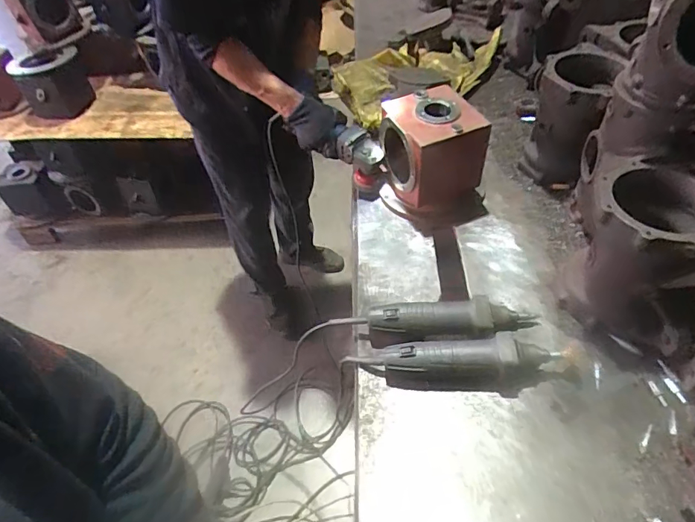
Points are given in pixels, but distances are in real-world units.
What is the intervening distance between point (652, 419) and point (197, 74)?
1.13 m

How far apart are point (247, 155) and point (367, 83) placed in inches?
16.26

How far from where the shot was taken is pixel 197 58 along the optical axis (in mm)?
1048

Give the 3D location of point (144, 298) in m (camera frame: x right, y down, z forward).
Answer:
(-0.812, 0.151, 1.893)

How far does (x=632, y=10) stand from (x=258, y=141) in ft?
3.32

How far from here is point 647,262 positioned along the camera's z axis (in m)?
0.67

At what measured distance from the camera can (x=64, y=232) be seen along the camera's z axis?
208.2 centimetres

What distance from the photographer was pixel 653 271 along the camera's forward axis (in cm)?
67.7

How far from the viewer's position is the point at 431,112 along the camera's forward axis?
94.7 centimetres

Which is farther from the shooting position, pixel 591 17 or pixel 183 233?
pixel 183 233

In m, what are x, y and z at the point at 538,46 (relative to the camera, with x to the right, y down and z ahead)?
(0.504, -0.564, 1.251)

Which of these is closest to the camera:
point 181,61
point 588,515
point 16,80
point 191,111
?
point 588,515

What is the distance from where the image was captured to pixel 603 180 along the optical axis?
0.71 m

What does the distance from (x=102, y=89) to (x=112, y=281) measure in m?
0.84

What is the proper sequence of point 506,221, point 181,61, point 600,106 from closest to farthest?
1. point 600,106
2. point 506,221
3. point 181,61

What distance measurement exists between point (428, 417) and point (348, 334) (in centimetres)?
78.4

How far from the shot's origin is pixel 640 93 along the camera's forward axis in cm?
73.7

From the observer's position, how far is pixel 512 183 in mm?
1058

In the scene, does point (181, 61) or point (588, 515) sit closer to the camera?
point (588, 515)

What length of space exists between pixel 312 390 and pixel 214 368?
39.8 centimetres

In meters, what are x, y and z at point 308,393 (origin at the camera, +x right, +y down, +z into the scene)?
(-0.124, 0.416, 1.475)

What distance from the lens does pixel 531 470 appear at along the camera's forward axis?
660 mm

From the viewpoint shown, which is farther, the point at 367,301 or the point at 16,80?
the point at 16,80
